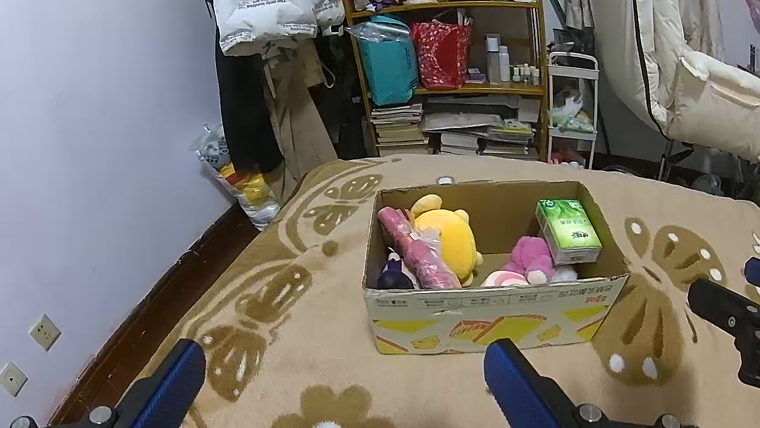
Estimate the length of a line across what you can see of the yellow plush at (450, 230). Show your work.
Actual span ≈ 9.5 cm
Endpoints: (424, 196), (477, 266)
Span in pixels = √((477 − 424)² + (266 − 196)²) = 88 px
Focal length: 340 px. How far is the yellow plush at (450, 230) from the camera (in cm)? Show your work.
Distance from the camera = focal length × actual span ÷ span in pixels = 340 × 9.5 ÷ 88 = 36.7 cm
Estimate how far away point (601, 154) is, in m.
1.17
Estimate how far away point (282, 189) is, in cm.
129.5
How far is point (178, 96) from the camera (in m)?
1.05
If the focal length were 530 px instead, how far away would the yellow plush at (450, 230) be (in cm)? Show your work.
Distance from the camera = focal length × actual span ÷ span in pixels = 530 × 9.5 ÷ 88 = 57.2 cm
